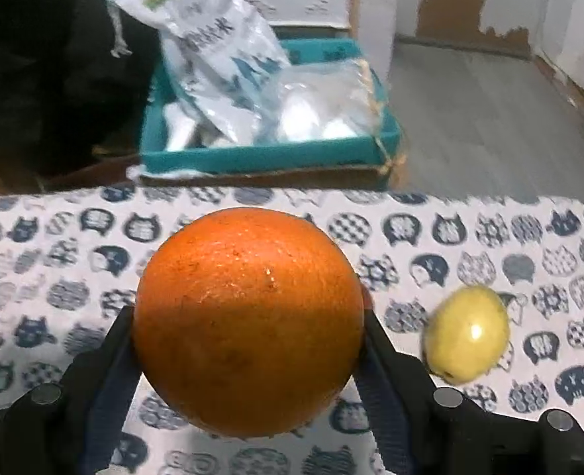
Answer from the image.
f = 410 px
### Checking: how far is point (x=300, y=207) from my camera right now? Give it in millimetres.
Somewhere near 404 millimetres.

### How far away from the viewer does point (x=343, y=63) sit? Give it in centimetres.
It's about 47.0 centimetres away.

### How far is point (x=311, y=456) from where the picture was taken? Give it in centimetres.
I'd estimate 28.1 centimetres.

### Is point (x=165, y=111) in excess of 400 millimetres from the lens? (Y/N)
Y

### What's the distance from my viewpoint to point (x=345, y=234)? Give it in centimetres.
Its depth is about 39.8 centimetres.

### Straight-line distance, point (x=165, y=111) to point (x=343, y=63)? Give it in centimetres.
The distance is about 30.0 centimetres.

